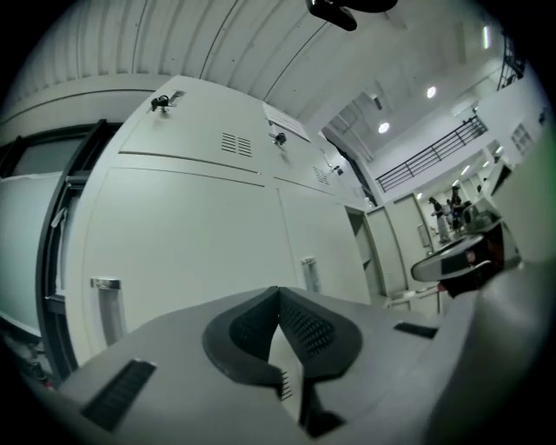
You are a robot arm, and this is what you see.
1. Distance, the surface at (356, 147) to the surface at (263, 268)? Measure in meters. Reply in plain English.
Just about 6.333 meters.
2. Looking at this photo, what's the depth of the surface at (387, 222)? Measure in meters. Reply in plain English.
Maybe 0.519 meters.
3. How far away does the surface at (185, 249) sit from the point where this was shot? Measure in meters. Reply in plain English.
Somewhere near 0.137 meters.
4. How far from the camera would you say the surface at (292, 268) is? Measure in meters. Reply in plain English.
It's roughly 0.214 meters from the lens.
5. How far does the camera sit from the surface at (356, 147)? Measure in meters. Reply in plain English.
Around 4.561 meters.
